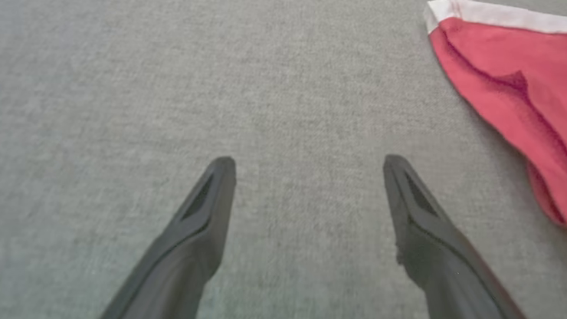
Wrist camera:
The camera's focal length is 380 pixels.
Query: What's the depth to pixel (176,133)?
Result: 14.1 cm.
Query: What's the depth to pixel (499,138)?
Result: 15.7 cm.
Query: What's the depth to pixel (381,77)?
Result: 17.2 cm.
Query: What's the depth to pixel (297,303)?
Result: 11.1 cm.
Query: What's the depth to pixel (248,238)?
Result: 12.1 cm.
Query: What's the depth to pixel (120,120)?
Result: 14.2 cm.
